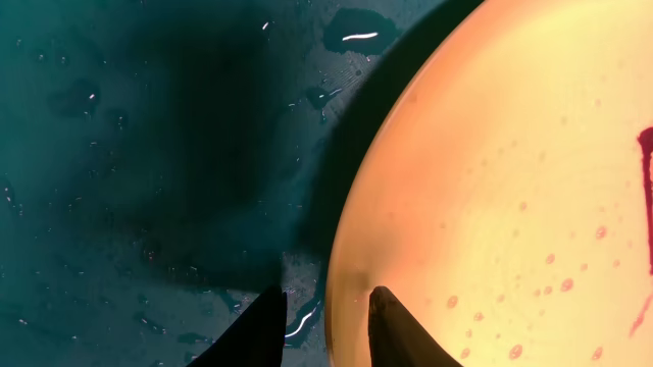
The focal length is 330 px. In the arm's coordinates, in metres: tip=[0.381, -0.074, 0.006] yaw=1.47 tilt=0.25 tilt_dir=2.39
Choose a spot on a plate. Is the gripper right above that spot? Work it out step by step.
Plate: at (510, 204)
Going straight down, the gripper lands at: (321, 286)
Error right in the picture: about 0.060 m
Error up in the picture: about 0.025 m
Picture right, in the arm's axes = (cos(yaw), sin(yaw)) = (cos(1.47), sin(1.47)) = (0.101, 0.995)
Picture up, in the arm's axes = (-sin(yaw), cos(yaw)) = (-0.995, 0.101)
Move = error right * picture right + error up * picture up = 0.060 * (0.101, 0.995) + 0.025 * (-0.995, 0.101) = (-0.019, 0.062) m
Goal = tip + move = (0.381, -0.074) + (-0.019, 0.062) = (0.362, -0.012) m
Distance to move = sqrt((-0.019)^2 + 0.062^2) = 0.065 m
Lined up (within 0.02 m)? 0.065 >= 0.02, so no
